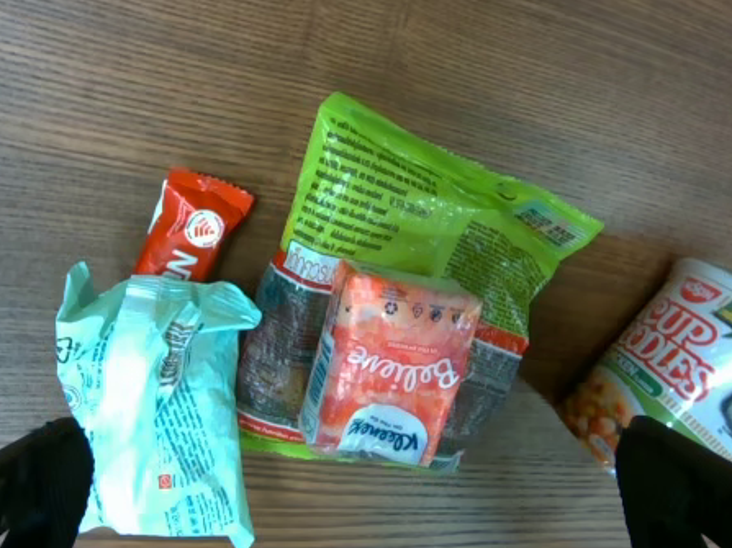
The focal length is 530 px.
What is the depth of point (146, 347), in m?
0.18
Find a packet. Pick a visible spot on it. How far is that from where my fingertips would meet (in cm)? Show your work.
Where the fingertips would meet: at (352, 447), depth ≈ 9.5 cm
Packet: at (149, 332), depth ≈ 17.7 cm
Ahead = object depth - fingertip depth = 17.7 - 9.5 = 8.2 cm
Right of the fingertips ≈ -6.8 cm
Down from the fingertips ≈ -0.9 cm
Straight-line distance = √(ahead² + right² + down²) = √(8.2² + (-6.8)² + (-0.9)²) = 10.7 cm
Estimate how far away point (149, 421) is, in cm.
18.8
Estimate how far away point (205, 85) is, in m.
0.21
